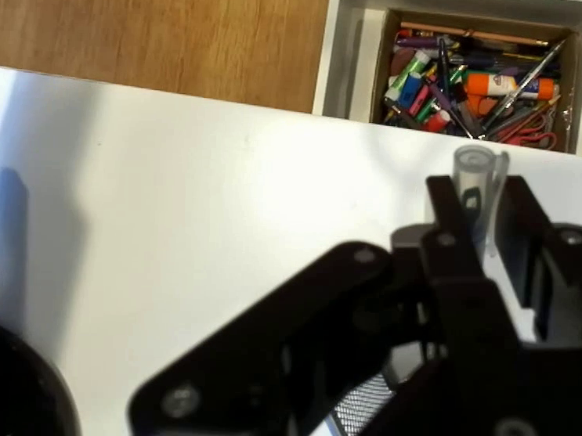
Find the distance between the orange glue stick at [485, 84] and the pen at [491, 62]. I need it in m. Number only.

0.028

